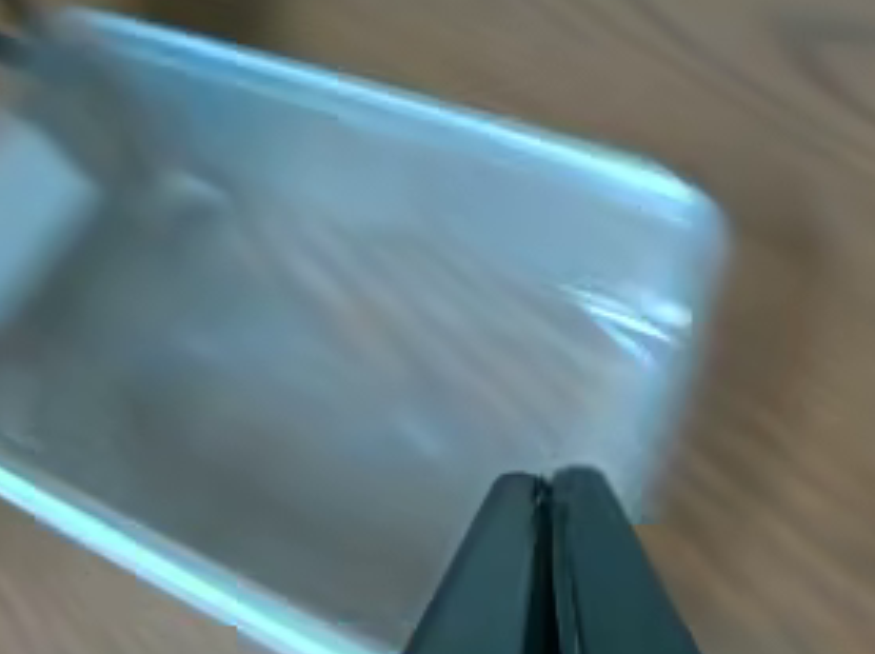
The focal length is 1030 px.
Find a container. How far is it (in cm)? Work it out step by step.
Location: (289, 327)
Endpoints: (129, 567), (392, 88)
Apparent size = sqrt((392 - 129)^2 + (567 - 88)^2) = 546 px
Actual size: about 24.6 cm
Distance = focal length * actual size / apparent size = 1030 * 24.6 / 546 = 46.4 cm
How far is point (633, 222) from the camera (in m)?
0.457
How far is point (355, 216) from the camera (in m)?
0.486
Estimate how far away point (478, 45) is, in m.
0.538
